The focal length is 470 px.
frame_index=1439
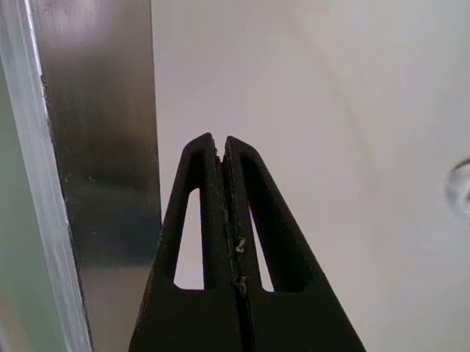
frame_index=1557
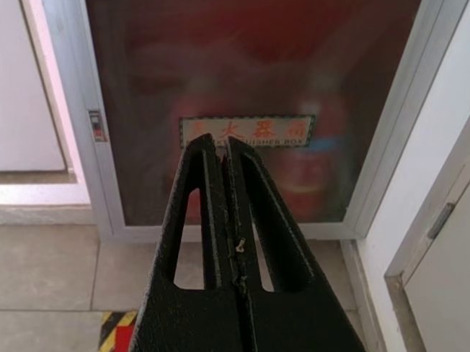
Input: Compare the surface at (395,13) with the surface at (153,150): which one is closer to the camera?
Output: the surface at (395,13)
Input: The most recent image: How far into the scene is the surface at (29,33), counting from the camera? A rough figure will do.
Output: 100 centimetres
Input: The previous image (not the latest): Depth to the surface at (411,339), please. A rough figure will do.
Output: 45 centimetres
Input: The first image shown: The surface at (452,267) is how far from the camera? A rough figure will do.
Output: 40 centimetres
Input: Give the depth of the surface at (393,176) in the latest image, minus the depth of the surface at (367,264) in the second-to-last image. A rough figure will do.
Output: 66 centimetres
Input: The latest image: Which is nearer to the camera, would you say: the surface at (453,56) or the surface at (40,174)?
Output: the surface at (453,56)
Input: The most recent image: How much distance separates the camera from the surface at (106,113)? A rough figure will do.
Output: 91 centimetres
